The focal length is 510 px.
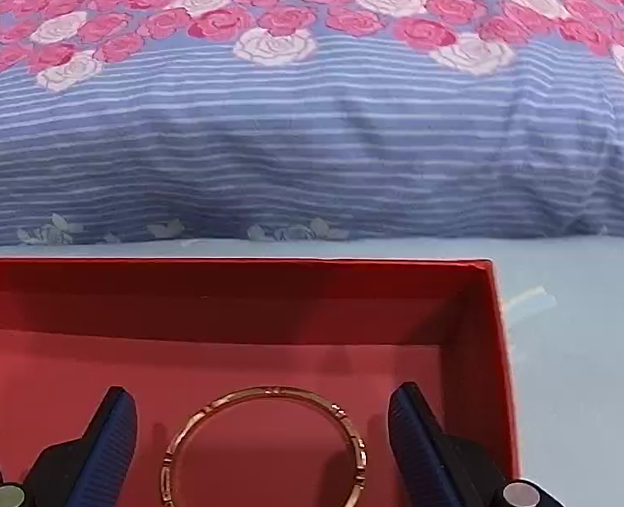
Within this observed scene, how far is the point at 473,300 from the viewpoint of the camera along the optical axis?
0.145m

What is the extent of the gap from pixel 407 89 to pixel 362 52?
32mm

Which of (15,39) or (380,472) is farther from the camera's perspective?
(15,39)

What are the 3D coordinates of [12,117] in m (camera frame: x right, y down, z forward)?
(-0.147, -0.070, 0.216)

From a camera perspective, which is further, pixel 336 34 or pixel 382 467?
pixel 336 34

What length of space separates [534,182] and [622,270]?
0.053m

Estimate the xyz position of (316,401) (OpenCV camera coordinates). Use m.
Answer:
(0.002, 0.046, 0.155)

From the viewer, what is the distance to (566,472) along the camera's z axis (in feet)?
0.448

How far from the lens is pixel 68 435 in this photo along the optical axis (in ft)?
0.495

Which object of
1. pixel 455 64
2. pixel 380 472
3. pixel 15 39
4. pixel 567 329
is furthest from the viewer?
pixel 15 39

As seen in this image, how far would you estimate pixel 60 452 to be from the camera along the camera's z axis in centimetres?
8.4

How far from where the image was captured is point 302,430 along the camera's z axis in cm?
15.1

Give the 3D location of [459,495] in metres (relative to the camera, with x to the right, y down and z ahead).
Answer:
(0.026, 0.041, 0.078)

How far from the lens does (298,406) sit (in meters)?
0.156

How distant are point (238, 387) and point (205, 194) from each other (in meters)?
0.099

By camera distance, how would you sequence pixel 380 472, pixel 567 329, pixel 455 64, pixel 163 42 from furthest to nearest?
pixel 163 42, pixel 455 64, pixel 567 329, pixel 380 472

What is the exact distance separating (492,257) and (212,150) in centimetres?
12.3

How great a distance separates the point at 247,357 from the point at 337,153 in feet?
0.302

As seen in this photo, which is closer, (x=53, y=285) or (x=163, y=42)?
(x=53, y=285)

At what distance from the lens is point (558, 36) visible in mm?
223

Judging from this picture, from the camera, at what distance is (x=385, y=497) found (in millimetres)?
138

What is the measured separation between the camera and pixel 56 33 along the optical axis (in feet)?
0.838

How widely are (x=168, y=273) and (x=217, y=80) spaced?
0.342ft
